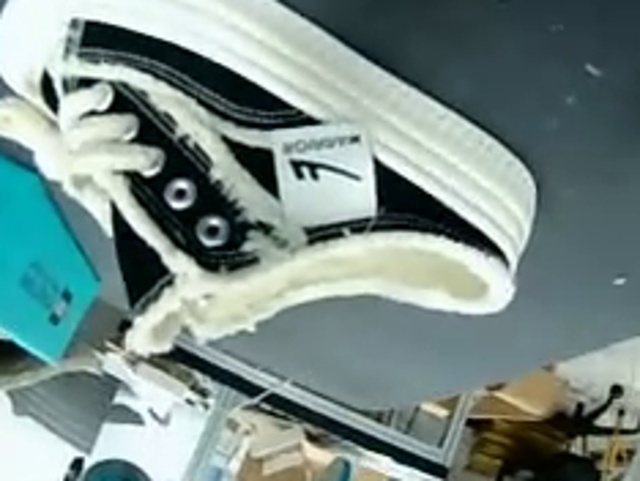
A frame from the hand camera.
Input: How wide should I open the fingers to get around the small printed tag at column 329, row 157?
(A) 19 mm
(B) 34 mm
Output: B
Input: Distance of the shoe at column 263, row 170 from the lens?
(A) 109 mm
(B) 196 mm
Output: B
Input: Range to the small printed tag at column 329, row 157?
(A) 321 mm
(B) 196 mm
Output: B
